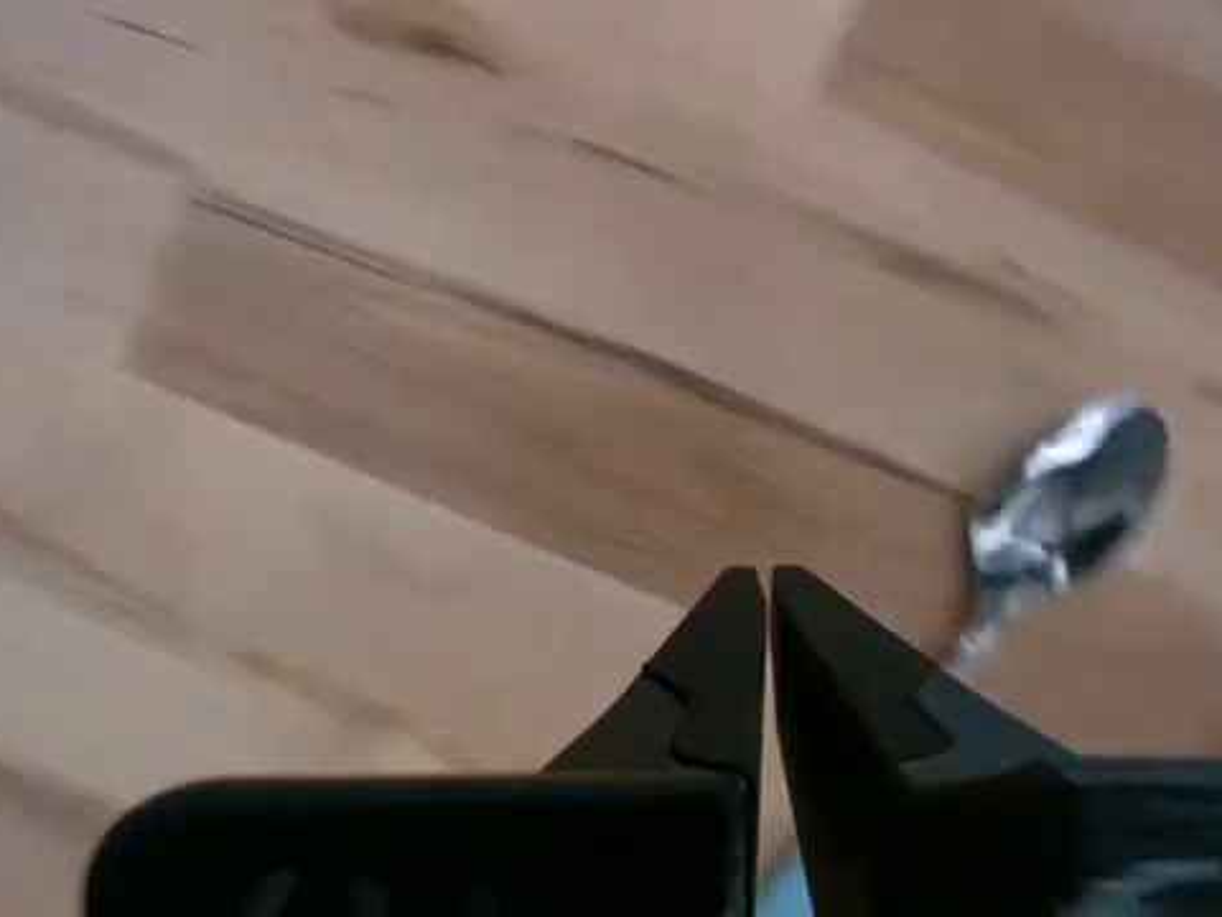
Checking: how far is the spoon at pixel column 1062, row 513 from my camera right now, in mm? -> 160 mm or so.
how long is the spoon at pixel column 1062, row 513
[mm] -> I'd guess 51 mm.
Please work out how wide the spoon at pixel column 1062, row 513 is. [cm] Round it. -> My estimate is 3 cm.
